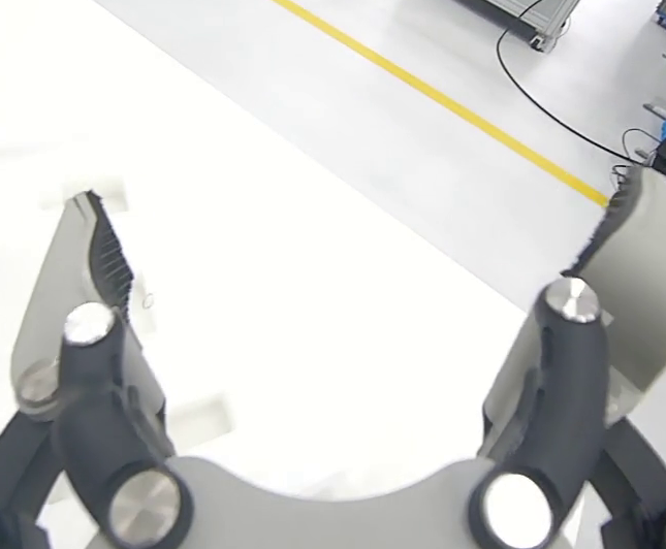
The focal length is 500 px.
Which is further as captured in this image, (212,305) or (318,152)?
(318,152)

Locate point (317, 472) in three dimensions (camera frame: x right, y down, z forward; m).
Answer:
(-0.011, 0.116, 0.323)

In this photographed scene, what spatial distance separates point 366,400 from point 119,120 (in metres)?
0.328

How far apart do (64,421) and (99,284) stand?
0.030 meters

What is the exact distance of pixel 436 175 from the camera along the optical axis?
62.43 inches

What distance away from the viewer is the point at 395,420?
1.216 feet

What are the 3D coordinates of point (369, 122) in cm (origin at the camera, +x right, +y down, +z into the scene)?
(10.5, -51.5, 164.2)

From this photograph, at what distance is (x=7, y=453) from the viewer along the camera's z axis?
8.5 centimetres

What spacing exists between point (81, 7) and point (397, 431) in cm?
55.0

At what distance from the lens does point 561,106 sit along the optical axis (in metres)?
2.263

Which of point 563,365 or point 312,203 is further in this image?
point 312,203

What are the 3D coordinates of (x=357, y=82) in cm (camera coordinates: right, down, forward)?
(7.3, -71.9, 178.4)

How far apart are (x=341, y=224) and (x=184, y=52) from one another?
1.394 meters

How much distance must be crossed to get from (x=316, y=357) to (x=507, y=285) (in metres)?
1.126

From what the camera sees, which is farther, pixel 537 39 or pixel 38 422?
pixel 537 39

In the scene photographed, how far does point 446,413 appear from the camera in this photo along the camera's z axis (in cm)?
38.6

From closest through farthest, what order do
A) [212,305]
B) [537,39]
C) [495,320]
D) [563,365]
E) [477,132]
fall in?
[563,365] < [212,305] < [495,320] < [477,132] < [537,39]

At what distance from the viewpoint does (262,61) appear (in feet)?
5.451

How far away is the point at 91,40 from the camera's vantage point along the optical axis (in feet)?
1.624

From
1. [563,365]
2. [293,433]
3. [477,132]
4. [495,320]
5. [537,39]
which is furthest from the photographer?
[537,39]

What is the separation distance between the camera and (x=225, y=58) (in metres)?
1.605

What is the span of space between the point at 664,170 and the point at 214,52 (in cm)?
178.3

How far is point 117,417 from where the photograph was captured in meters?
0.078
